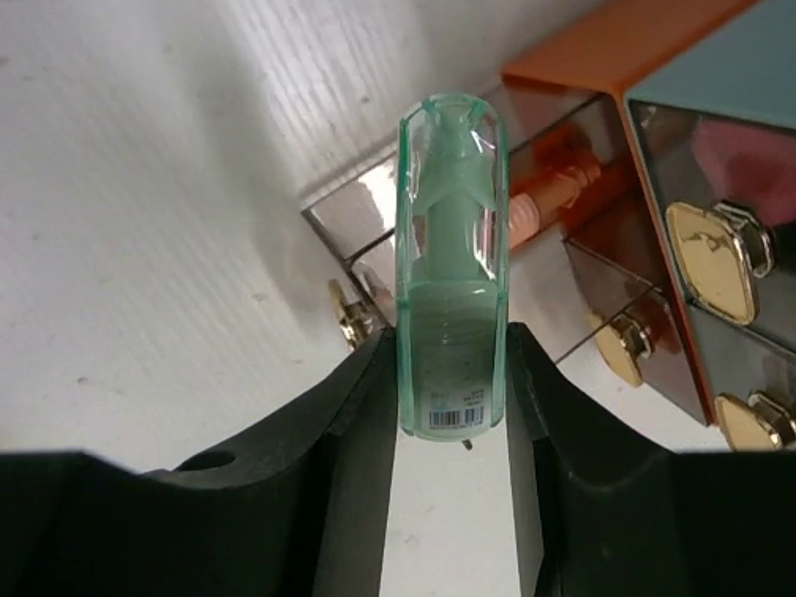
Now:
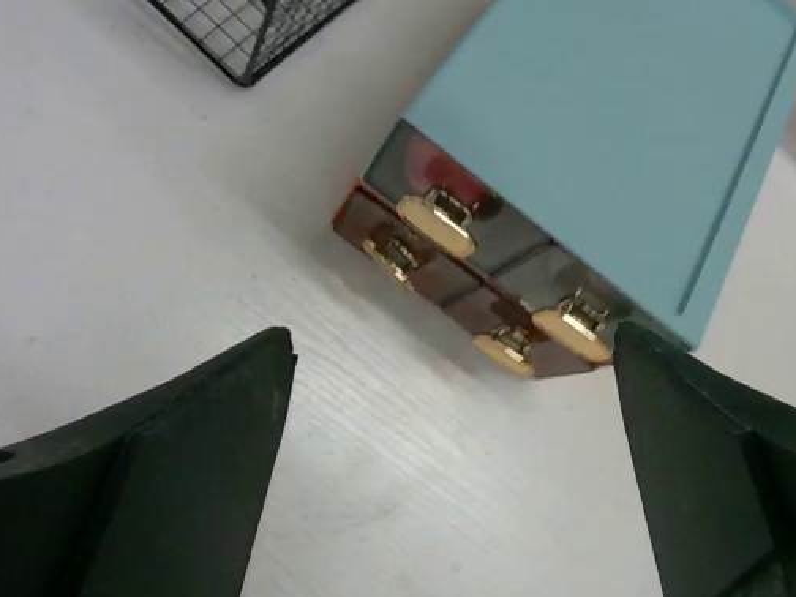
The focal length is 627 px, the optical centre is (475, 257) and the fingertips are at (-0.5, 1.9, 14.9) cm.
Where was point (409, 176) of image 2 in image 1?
[707, 174]
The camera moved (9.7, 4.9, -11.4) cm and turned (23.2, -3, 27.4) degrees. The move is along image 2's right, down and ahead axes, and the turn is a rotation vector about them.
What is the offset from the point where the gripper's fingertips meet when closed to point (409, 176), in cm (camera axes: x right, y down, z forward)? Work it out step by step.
Same point in image 1: (707, 174)
Lens distortion: small
With the camera's turn undone = (707, 174) rotated by (-23.2, 3, -27.4) degrees = (737, 314)
Disparity in x = 737 − 409 = 328 px
Pixels from centre = 737 − 475 = 262 px
Depth = (focal length × move right − pixels from centre × move ahead) / disparity = (627 × 9.7 − 262 × (-11.4)) / 328 = (6081.9 − (-2986.8)) / 328 = 9068.7 / 328 = 27.6 cm
Right of the camera = (x − centre x) × depth / focal length = (409 − 475) × 27.6 / 627 = -2.9 cm
Down from the camera = (y − centre y) × depth / focal length = (176 − 257) × 27.6 / 627 = -3.6 cm
From the fingertips = (right, down, depth) − fingertips = (-2.9, -3.6, 27.6) − (-0.5, 1.9, 14.9) = (-2.4, -5.5, 12.7) cm
Between the fingers? no
